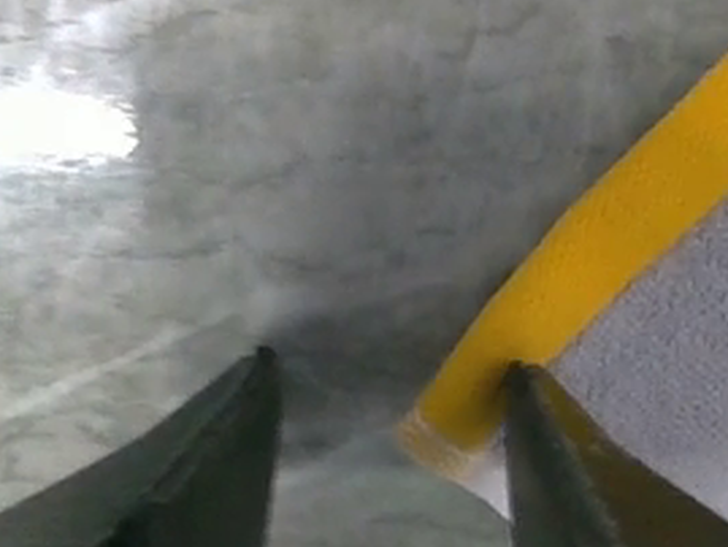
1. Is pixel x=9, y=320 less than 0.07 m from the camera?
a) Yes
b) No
b
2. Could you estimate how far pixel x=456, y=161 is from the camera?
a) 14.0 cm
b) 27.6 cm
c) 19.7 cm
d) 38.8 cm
a
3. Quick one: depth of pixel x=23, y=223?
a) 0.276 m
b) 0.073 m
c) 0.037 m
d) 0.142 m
d
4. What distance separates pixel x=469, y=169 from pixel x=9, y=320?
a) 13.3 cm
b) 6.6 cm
b
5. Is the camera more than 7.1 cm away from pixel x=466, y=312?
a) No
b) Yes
b
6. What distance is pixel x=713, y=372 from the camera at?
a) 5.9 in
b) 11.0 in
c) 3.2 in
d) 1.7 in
a
